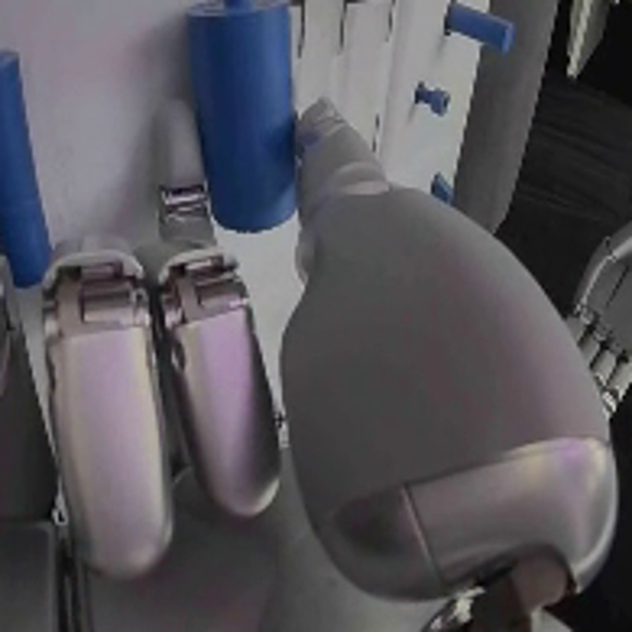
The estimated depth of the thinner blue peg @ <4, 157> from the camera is 0.082 meters.
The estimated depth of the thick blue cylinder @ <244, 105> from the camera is 0.121 meters.
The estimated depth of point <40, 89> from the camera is 0.095 meters.
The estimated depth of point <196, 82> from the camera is 0.121 meters.
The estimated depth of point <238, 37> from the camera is 0.109 meters.
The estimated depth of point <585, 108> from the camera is 1.827 meters.
